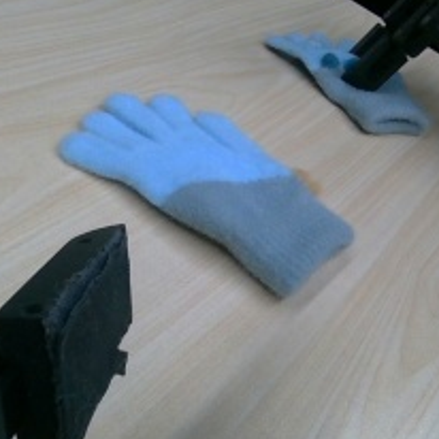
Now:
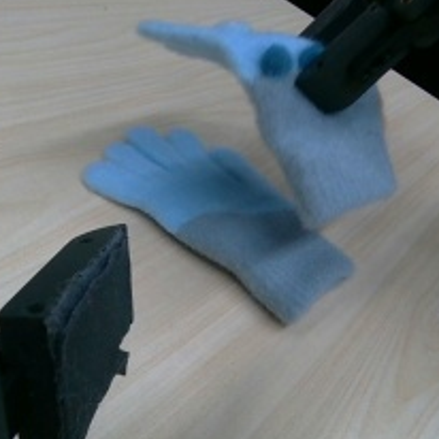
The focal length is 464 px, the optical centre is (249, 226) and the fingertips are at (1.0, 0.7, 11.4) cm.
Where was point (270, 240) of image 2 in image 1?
[263, 209]
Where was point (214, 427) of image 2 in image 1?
[207, 410]
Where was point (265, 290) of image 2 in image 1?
[258, 263]
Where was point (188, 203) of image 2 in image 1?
[174, 173]
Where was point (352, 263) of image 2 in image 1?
[352, 229]
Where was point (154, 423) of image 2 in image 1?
[142, 408]
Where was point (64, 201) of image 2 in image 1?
[40, 176]
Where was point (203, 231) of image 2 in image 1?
[190, 202]
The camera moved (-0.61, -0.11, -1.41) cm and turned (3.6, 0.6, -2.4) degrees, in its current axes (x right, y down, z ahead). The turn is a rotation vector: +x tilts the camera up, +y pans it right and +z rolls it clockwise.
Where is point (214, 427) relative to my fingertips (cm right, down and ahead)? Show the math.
In image 1: (207, 410)
Lens distortion: small
Without the rotation = (207, 410) rotated by (-3.6, -0.6, 2.4) degrees = (192, 443)
Parallax in x = 192 − 214 = -22 px
Pixels from centre = 192 − 249 = -57 px
Depth = (focal length × move right − pixels from centre × move ahead) ÷ parallax = (464 × (-0.61) − (-57) × (-1.41)) ÷ (-22) = (-283.04 − 80.37) ÷ (-22) = -363.41 ÷ (-22) = 16.5 cm
Right of the camera = (x − centre x) × depth ÷ focal length = (214 − 249) × 16.5 ÷ 464 = -1.2 cm
Down from the camera = (y − centre y) × depth ÷ focal length = (427 − 226) × 16.5 ÷ 464 = 7.1 cm
Offset = (right, down, depth) − fingertips = (-1.2, 7.1, 16.5) − (1.0, 0.7, 11.4) = (-2.2, 6.4, 5.1) cm
Between the fingers? no
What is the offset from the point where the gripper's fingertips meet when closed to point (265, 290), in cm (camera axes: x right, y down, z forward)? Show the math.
In image 1: (258, 263)
Lens distortion: small
Without the rotation = (258, 263) rotated by (-3.6, -0.6, 2.4) degrees = (251, 293)
Parallax in x = 251 − 265 = -14 px
Pixels from centre = 251 − 249 = 2 px
Depth = (focal length × move right − pixels from centre × move ahead) ÷ parallax = (464 × (-0.61) − 2 × (-1.41)) ÷ (-14) = (-283.04 − (-2.82)) ÷ (-14) = -280.22 ÷ (-14) = 20.0 cm
Right of the camera = (x − centre x) × depth ÷ focal length = (265 − 249) × 20.0 ÷ 464 = 0.7 cm
Down from the camera = (y − centre y) × depth ÷ focal length = (290 − 226) × 20.0 ÷ 464 = 2.8 cm
Offset = (right, down, depth) − fingertips = (0.7, 2.8, 20.0) − (1.0, 0.7, 11.4) = (-0.3, 2.1, 8.6) cm
Between the fingers? no
